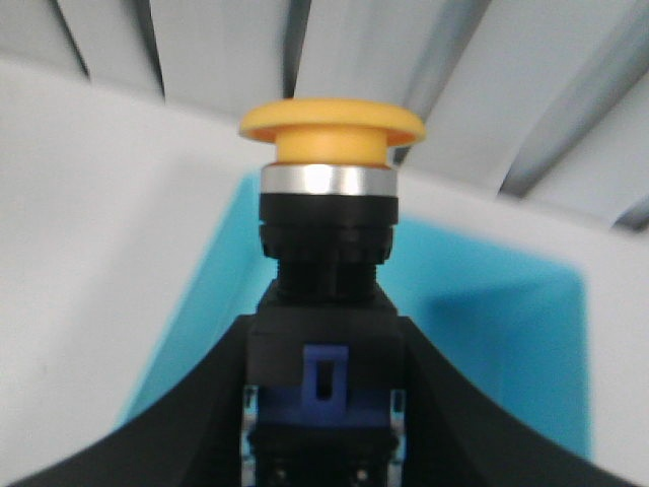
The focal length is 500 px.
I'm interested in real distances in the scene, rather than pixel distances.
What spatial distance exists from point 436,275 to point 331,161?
29.5cm

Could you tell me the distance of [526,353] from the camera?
35.1 cm

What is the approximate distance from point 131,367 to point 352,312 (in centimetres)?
31.4

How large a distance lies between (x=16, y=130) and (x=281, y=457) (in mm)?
488

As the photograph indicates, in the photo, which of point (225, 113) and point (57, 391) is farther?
point (225, 113)

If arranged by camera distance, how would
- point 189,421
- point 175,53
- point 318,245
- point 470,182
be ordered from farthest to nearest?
point 470,182 > point 175,53 > point 318,245 > point 189,421

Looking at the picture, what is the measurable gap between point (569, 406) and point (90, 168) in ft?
1.352

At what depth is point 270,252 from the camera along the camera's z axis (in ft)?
0.353

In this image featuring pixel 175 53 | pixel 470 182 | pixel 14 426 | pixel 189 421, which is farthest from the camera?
pixel 470 182

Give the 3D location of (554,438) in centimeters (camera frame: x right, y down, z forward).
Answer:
(13.4, 11.9, 28.9)

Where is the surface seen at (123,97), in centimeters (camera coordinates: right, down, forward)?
(-19.5, -13.2, 49.6)

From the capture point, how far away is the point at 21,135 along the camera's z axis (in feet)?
1.492

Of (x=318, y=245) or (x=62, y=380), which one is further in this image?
(x=62, y=380)

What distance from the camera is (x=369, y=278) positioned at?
0.109 meters

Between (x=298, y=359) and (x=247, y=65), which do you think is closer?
(x=298, y=359)

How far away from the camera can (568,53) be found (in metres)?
0.324

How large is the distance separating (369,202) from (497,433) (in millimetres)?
52

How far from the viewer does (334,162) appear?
10.6 cm

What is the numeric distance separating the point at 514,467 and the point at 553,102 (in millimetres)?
361

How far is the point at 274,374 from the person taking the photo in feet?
0.281

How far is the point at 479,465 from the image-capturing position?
0.061m

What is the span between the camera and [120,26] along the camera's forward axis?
0.424m

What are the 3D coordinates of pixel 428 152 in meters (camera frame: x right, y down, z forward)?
(0.099, -0.073, 0.461)
